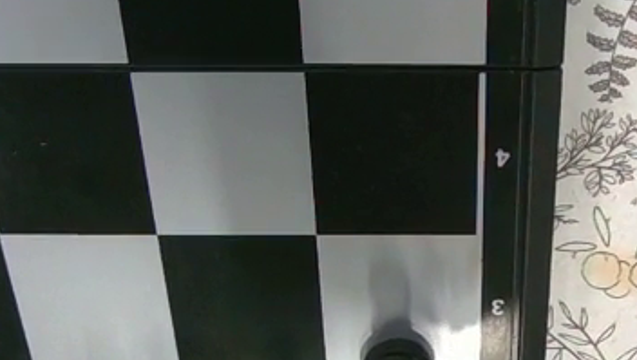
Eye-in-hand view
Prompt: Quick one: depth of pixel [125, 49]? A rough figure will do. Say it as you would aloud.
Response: Fifteen centimetres.

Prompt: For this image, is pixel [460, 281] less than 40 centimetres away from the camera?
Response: Yep.

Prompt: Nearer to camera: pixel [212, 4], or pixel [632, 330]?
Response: Pixel [212, 4].

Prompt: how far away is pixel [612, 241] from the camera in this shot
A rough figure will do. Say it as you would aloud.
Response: Sixteen centimetres.

